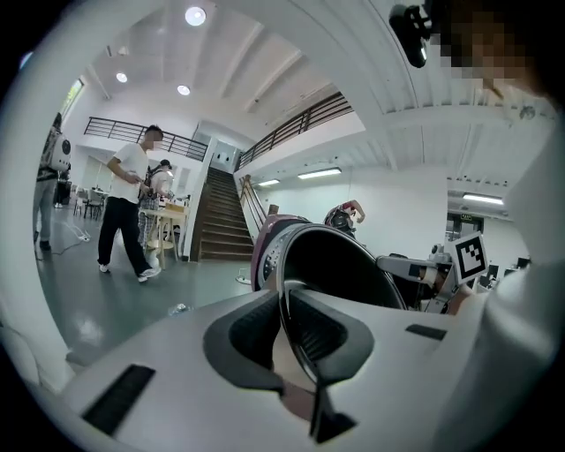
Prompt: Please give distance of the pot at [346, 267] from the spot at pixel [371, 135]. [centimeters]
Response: 208.0

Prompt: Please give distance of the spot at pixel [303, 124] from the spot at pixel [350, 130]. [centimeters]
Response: 156.7

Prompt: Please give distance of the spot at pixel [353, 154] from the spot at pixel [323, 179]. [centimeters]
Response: 115.2

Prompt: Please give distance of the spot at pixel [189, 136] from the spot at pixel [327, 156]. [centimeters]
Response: 564.1

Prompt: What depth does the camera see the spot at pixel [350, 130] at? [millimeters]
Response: 1531

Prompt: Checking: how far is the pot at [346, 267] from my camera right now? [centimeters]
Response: 19.1

